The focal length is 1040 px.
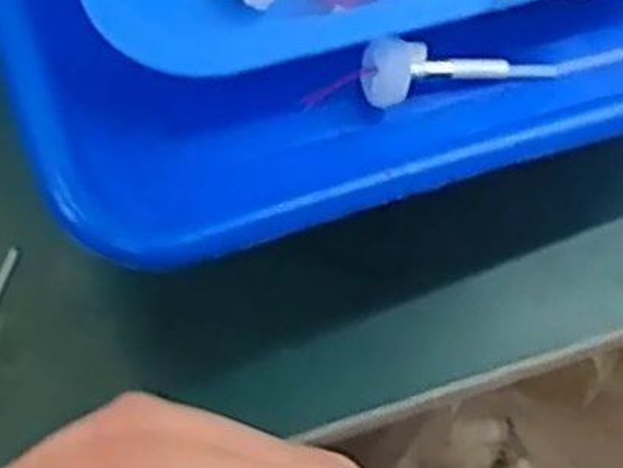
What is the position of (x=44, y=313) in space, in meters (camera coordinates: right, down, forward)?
(-0.092, 0.027, 0.357)

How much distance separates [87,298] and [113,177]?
77mm

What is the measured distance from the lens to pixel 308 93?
1.071 feet

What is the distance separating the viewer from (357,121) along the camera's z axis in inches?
13.02

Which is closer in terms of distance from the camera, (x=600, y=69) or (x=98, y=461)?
(x=98, y=461)

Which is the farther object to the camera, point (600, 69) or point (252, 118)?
point (600, 69)

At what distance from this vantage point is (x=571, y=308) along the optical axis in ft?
1.32

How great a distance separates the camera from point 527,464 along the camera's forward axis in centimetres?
84.5

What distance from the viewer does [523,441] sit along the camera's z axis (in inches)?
33.89

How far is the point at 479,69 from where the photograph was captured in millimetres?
341

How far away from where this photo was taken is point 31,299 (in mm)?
359

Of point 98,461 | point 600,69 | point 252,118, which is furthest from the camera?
point 600,69

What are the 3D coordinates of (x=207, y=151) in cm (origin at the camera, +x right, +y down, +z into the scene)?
(-3.2, -2.5, 31.5)

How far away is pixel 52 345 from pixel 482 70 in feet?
0.56

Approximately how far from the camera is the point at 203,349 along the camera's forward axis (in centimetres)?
37.3

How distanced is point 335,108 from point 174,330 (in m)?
0.10

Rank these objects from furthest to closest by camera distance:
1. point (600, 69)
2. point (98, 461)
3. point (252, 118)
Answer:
point (600, 69), point (252, 118), point (98, 461)

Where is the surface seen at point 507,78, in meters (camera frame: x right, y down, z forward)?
(0.064, -0.052, 0.348)

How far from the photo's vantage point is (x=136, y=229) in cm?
30.2

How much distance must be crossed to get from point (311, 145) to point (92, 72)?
0.239 feet

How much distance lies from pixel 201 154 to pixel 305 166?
0.03m

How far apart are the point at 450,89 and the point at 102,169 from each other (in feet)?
0.39
